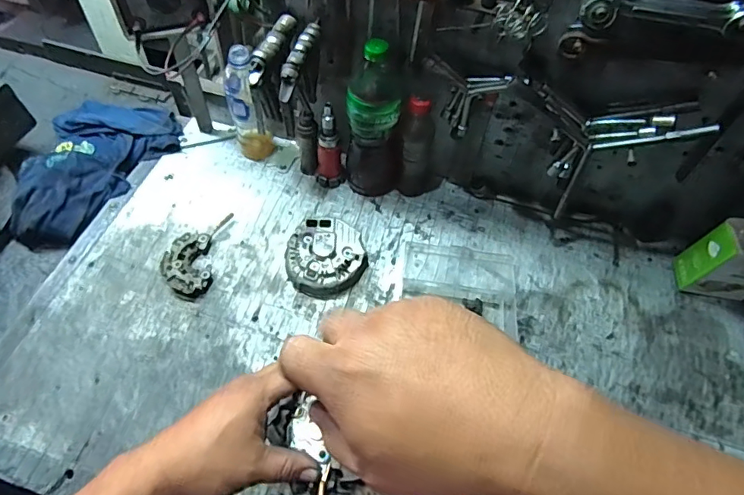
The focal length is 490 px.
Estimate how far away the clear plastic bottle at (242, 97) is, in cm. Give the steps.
Edge pixels: (231, 47), (261, 161)
Actual size ≈ 18.6 cm
Apparent size = √((261 − 231)² + (161 − 47)²) = 118 px
Depth = focal length × actual size / apparent size = 490 × 18.6 / 118 = 77.2 cm
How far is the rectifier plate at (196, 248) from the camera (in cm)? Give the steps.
Edge pixels: (228, 214), (202, 295)
Actual size ≈ 12.5 cm
Apparent size = √((228 − 202)² + (295 − 214)²) = 85 px
Depth = focal length × actual size / apparent size = 490 × 12.5 / 85 = 72.1 cm
